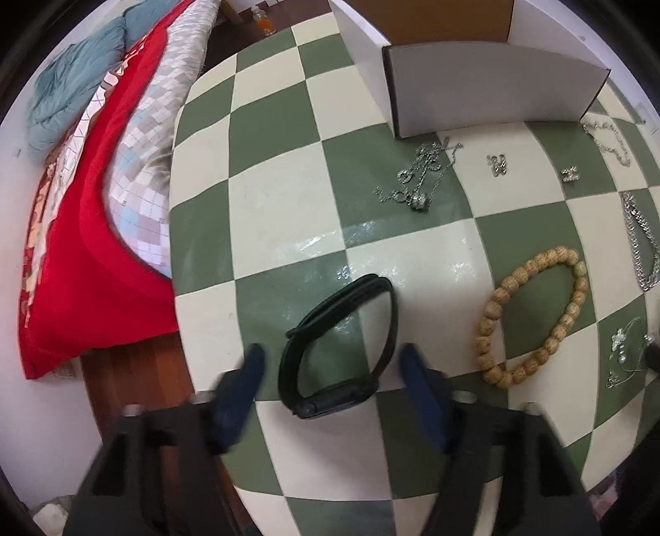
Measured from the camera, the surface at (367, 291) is 5 in away.
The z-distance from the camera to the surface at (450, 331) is 5 in.
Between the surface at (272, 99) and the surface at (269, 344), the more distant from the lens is the surface at (272, 99).
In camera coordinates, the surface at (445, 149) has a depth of 5 in.
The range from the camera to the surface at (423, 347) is 5 in.
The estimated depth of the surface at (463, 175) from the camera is 5 in.
